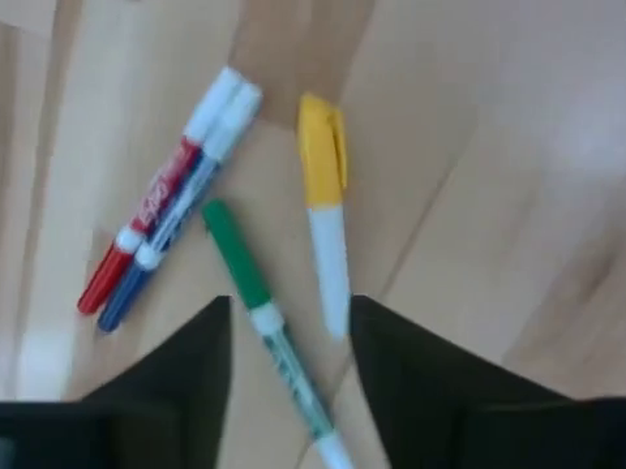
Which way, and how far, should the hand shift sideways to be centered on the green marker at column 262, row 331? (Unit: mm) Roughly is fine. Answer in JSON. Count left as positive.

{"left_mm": 6}

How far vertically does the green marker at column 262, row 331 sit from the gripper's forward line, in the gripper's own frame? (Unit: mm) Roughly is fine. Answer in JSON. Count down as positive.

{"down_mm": 39}

